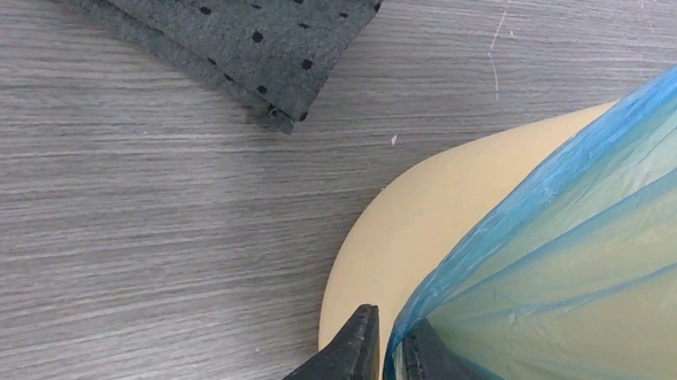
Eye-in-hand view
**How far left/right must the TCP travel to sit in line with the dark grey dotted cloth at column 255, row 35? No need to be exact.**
Close to 2 inches to the left.

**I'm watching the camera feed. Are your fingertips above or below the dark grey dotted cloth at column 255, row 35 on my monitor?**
In the image, the fingertips are below the dark grey dotted cloth at column 255, row 35.

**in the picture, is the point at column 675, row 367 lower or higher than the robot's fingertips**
The point at column 675, row 367 is lower in the picture.

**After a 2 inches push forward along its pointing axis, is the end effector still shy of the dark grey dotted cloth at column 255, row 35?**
Yes

